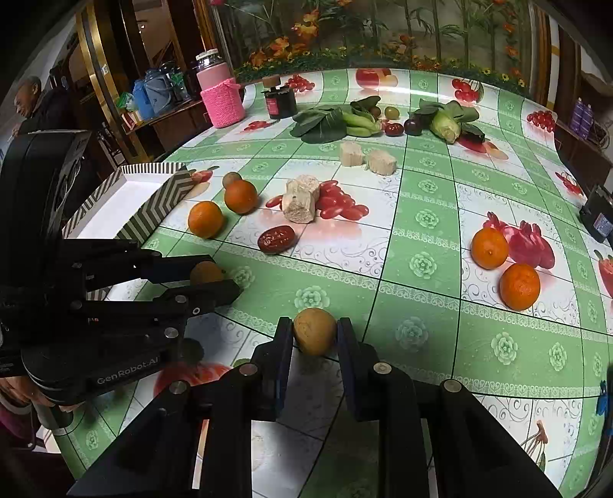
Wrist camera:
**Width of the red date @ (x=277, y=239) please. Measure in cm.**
2.0

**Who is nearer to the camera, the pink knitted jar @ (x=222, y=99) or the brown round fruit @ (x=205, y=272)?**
brown round fruit

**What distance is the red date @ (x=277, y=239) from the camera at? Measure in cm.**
16.9

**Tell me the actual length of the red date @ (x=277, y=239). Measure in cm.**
2.8

